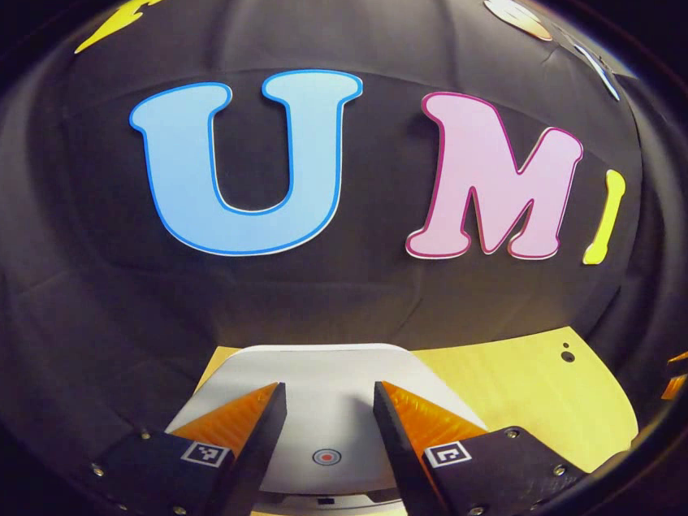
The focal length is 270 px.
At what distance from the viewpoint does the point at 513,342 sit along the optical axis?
0.615m

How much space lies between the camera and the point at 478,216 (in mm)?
389

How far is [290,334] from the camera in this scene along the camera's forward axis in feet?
1.744

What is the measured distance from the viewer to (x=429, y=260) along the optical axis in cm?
43.9

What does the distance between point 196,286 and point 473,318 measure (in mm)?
607

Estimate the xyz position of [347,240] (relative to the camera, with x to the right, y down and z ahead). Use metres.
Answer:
(0.005, -0.030, 0.406)

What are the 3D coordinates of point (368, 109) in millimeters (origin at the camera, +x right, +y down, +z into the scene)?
(37, -233, 304)

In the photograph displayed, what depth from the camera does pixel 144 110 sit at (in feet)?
0.805

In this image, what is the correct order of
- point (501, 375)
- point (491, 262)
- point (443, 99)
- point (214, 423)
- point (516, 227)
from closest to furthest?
point (214, 423) < point (443, 99) < point (516, 227) < point (491, 262) < point (501, 375)

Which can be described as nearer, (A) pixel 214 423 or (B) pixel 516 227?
(A) pixel 214 423

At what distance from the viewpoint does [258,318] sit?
0.498m

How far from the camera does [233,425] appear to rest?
86 millimetres

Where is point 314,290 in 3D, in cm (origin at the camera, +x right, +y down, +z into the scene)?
(-5.2, 6.6, 45.7)

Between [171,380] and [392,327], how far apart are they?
28.03 inches

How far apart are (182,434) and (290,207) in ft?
1.115

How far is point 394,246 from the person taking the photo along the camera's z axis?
1.376 ft

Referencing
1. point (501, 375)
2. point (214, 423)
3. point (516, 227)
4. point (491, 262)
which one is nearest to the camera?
point (214, 423)

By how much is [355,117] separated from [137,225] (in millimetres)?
408

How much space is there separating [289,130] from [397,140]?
0.149 meters

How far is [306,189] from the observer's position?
35.4 centimetres

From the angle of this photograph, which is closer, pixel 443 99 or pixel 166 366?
pixel 443 99

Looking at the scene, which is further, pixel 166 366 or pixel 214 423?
pixel 166 366

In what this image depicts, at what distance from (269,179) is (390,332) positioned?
43.6cm
